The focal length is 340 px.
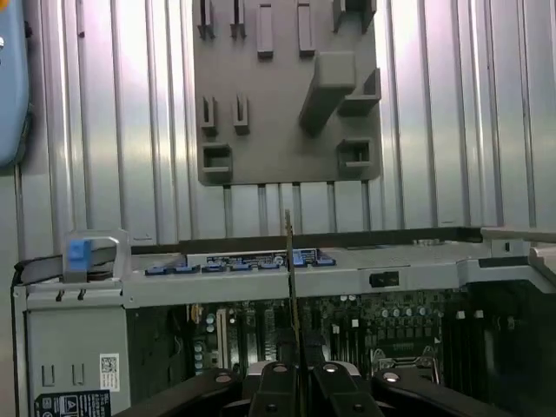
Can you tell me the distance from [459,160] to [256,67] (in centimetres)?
25.8

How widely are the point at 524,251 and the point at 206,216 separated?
0.299 m

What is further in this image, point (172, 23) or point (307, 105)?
point (172, 23)

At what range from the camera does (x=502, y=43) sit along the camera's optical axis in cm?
40.2

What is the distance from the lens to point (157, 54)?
395mm

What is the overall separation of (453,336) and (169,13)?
1.605 ft

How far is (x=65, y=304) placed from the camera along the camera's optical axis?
0.222 m

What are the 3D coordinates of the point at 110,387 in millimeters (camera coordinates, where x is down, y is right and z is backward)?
(116, -111, -227)

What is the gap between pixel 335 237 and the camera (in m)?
0.382

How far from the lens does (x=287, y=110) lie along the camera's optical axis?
388 mm

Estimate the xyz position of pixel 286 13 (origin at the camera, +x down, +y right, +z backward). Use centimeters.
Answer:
(-22.7, 1.0, -38.8)

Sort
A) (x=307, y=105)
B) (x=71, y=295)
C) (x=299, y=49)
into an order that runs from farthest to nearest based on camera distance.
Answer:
(x=299, y=49)
(x=307, y=105)
(x=71, y=295)

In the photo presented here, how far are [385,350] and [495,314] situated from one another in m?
0.121

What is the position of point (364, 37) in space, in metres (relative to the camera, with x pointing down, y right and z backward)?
(-0.201, 0.100, -0.392)

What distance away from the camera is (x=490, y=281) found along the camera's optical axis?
24.9 cm

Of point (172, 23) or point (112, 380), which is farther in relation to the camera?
point (172, 23)

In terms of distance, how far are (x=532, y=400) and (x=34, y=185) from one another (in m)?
0.559

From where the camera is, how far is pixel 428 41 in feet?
1.312

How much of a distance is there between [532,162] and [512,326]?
0.195 m

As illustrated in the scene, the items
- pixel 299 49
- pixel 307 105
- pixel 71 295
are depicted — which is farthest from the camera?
pixel 299 49

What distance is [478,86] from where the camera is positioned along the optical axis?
401mm

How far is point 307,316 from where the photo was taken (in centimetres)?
37.4

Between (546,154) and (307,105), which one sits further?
(546,154)
